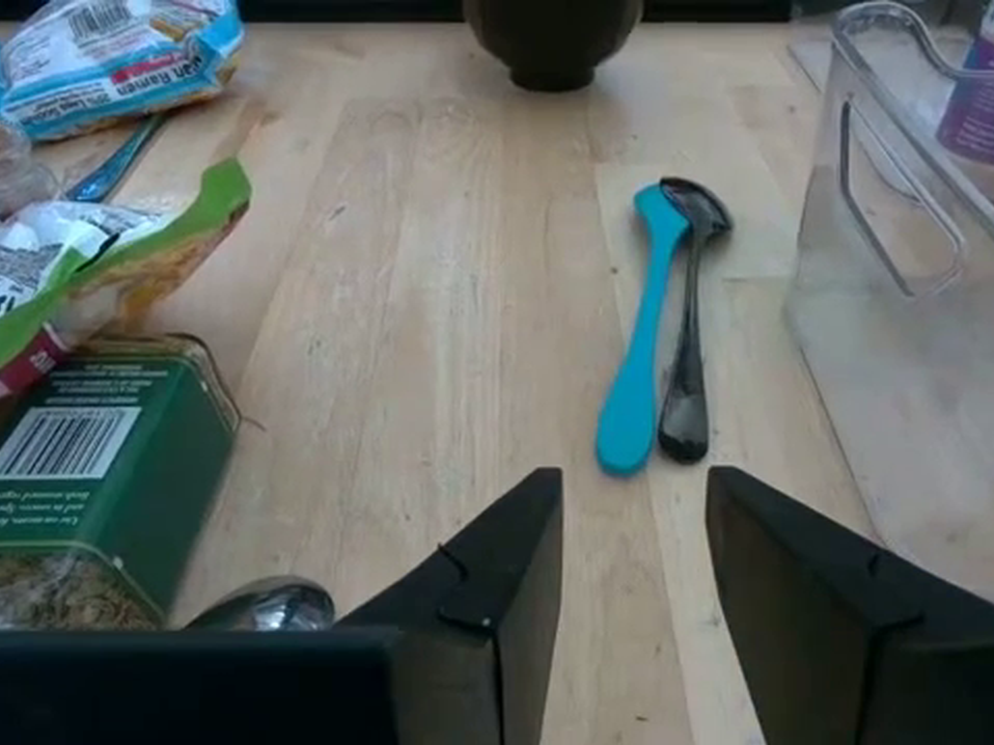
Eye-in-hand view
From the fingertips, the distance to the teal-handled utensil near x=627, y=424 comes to 0.12 m.
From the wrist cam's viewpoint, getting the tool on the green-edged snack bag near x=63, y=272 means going up.
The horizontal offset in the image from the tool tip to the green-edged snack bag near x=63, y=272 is 0.14 m to the left.
